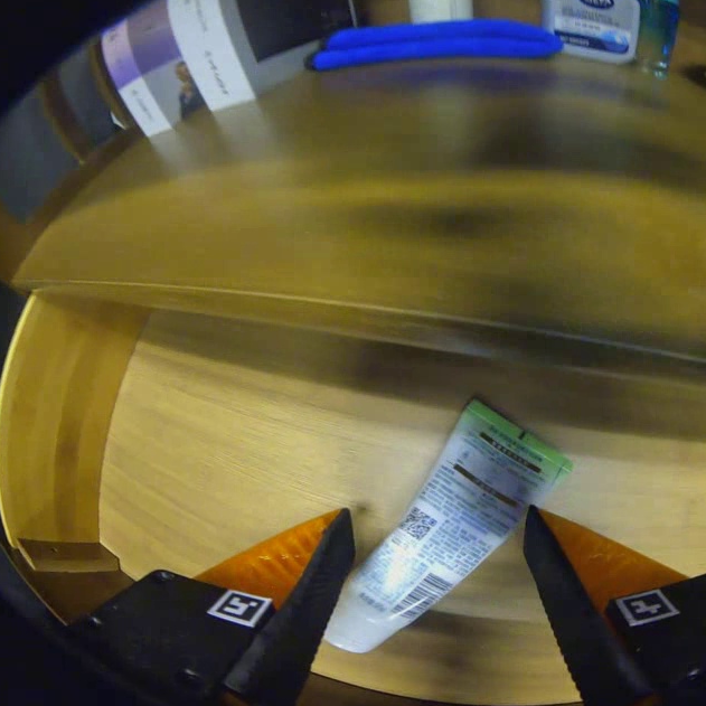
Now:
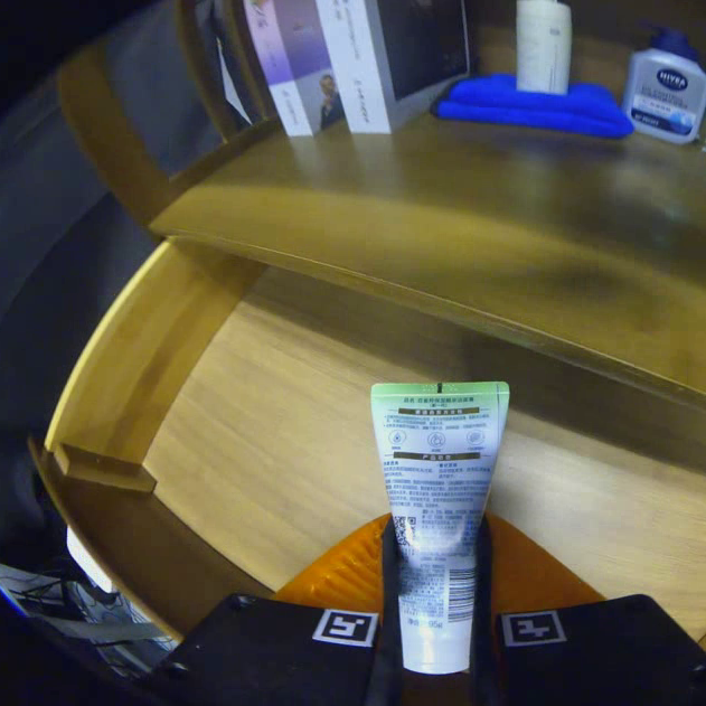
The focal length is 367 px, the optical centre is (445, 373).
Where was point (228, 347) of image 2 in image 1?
[134, 399]
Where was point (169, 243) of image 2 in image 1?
[35, 297]
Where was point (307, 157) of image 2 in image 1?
[170, 152]
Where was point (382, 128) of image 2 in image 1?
[244, 95]
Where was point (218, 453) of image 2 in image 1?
[158, 526]
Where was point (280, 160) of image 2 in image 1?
[141, 164]
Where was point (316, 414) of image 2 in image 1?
[242, 464]
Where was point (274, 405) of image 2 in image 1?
[195, 460]
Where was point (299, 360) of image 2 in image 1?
[208, 399]
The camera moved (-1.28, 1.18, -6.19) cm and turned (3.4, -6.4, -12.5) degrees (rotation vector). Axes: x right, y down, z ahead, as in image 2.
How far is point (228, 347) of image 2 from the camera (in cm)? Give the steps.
Match in image 1: (134, 399)
Lens distortion: too large to triangulate
Estimated depth ~ 28.0 cm
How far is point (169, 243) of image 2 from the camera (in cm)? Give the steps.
Match in image 1: (35, 297)
Lens distortion: too large to triangulate
Estimated depth ~ 18.9 cm
